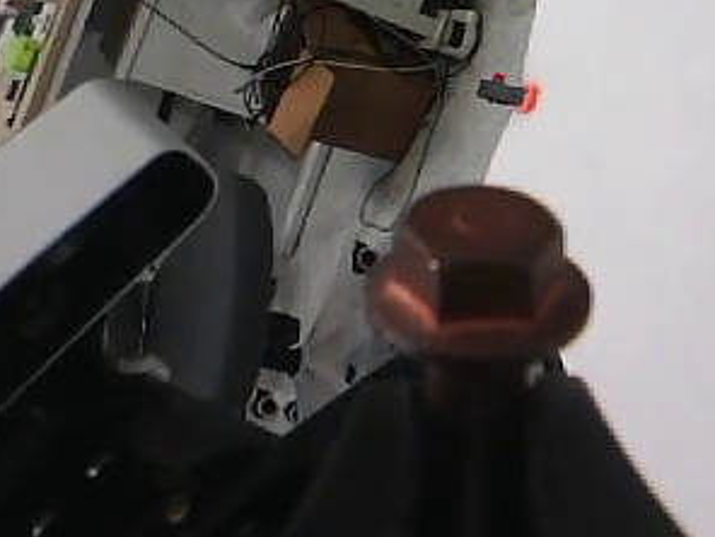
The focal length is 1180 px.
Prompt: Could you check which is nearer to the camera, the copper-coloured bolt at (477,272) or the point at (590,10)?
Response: The copper-coloured bolt at (477,272).

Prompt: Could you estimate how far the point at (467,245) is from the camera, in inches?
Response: Approx. 3.9 inches.

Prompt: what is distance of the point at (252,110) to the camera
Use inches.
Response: Approx. 110.2 inches.

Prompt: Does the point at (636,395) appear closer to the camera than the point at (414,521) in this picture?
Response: No.

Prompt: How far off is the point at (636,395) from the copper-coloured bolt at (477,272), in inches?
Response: Approx. 18.1 inches.

